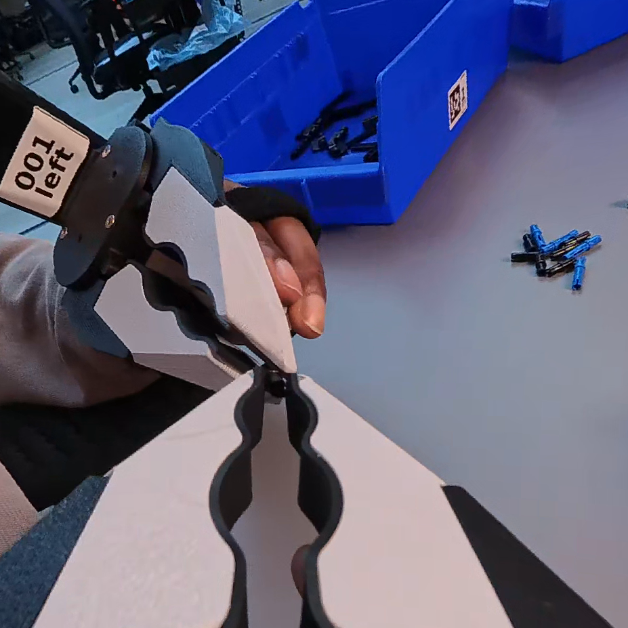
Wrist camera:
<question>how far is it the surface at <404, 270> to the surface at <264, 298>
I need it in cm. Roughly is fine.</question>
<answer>23</answer>
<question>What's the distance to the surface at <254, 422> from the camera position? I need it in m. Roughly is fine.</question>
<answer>0.12</answer>
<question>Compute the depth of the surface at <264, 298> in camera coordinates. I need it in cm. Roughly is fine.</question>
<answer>17</answer>
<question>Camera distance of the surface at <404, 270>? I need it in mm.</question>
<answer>389</answer>
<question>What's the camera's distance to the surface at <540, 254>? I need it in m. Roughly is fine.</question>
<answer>0.35</answer>
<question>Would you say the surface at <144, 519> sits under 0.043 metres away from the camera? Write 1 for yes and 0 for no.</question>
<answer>0</answer>
